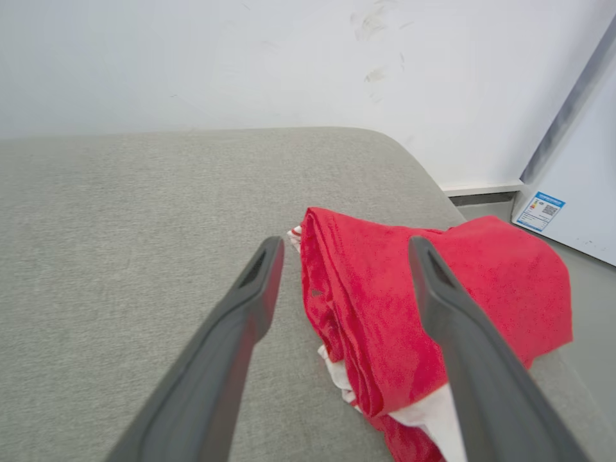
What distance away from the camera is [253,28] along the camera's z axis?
0.507 metres

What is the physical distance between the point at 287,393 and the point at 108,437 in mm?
99

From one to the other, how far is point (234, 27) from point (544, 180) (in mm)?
754

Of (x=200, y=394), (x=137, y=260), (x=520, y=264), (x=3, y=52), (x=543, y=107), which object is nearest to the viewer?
(x=200, y=394)

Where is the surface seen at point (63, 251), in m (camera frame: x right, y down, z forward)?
(-0.189, 0.016, 0.257)

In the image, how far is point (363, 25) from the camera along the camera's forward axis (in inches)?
20.62

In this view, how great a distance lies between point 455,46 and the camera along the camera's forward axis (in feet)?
1.854

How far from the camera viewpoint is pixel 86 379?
19.4 cm

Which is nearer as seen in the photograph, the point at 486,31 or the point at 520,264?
the point at 520,264

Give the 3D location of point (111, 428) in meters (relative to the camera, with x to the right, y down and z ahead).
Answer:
(-0.107, 0.109, 0.179)

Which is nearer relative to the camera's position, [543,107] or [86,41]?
[86,41]

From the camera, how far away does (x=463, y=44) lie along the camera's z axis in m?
0.565

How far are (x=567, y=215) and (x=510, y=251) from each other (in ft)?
2.409

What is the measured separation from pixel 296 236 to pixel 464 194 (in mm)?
696

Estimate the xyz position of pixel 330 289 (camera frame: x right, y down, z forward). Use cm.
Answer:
(1.6, 3.9, 21.0)

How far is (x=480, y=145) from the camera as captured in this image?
0.733 m

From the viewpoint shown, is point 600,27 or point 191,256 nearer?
point 191,256

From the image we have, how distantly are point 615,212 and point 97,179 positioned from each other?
1.014 metres

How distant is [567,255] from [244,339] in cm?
106.2

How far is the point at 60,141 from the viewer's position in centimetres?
39.9

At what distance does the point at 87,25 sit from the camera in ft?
1.552

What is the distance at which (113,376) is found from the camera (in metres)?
0.196

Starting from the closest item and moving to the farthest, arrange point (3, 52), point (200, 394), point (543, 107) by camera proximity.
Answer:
1. point (200, 394)
2. point (3, 52)
3. point (543, 107)
